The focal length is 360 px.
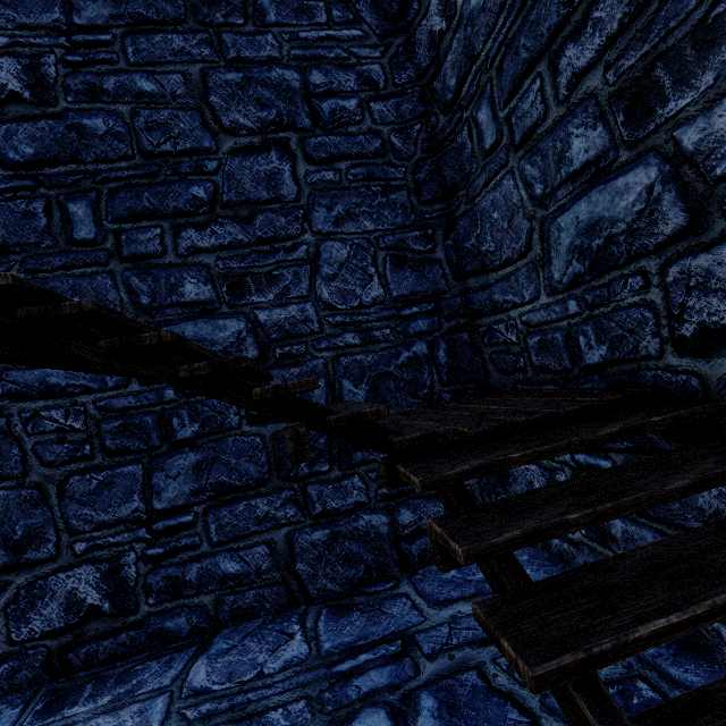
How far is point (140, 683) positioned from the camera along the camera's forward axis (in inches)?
119

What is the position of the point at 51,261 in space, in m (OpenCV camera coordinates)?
(-3.06, -1.00, 3.57)

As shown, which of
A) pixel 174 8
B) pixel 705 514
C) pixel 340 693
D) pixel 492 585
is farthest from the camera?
pixel 174 8

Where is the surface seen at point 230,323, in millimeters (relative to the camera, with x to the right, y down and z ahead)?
(-1388, -411, 3812)

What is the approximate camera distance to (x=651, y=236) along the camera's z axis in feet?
7.01

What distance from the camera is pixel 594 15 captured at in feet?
7.30

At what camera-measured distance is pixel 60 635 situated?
3.32 metres

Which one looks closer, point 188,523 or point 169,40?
point 188,523

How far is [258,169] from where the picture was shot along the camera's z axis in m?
4.00

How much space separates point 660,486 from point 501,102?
10.7ft

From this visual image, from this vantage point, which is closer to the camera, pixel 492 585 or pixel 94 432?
pixel 492 585

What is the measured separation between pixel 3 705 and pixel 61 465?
199cm

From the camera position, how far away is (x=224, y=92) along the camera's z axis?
4.02m

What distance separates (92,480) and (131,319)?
7.40 ft

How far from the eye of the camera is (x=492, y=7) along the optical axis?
306cm

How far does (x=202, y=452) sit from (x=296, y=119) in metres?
3.79

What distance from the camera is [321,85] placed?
13.8ft

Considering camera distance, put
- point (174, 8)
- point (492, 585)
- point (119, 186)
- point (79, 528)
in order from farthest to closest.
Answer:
point (174, 8) > point (119, 186) > point (79, 528) > point (492, 585)

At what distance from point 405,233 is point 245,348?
2.25 m

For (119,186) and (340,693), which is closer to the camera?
(340,693)

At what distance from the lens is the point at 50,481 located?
11.2ft

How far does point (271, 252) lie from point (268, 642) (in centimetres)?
376

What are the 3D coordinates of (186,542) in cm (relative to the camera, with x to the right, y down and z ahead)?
(-173, 176, 356)
